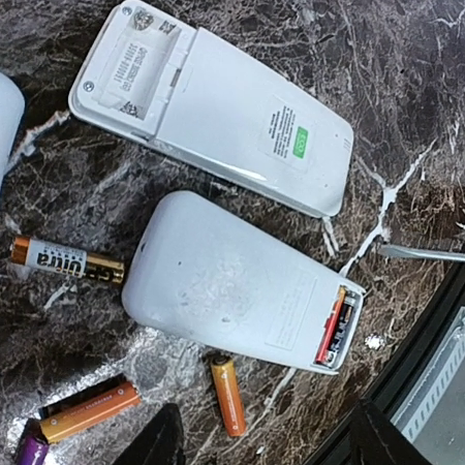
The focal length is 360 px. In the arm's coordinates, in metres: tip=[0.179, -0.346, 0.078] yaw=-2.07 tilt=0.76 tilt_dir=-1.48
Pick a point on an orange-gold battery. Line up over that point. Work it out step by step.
Orange-gold battery: at (223, 373)
Where the gripper would land: (172, 353)
Gap right in the image ≈ 0.020 m
Gap up in the image ≈ -0.012 m
Image right, in the arm's axes = (cos(yaw), sin(yaw)) = (cos(-2.07), sin(-2.07)) = (-0.479, -0.878)
Image up, in the arm's axes = (-sin(yaw), cos(yaw)) = (0.878, -0.479)
Move = gap right · image right + gap up · image up = 0.020 · (-0.479, -0.878) + (-0.012) · (0.878, -0.479) = (-0.020, -0.012) m
Target = tip + move = (0.179, -0.346) + (-0.020, -0.012) = (0.159, -0.358) m
Length of the move = √((-0.020)² + (-0.012)²) = 0.023 m
Lined up before moving (within 0.02 m)? 0.023 ≥ 0.02, so no
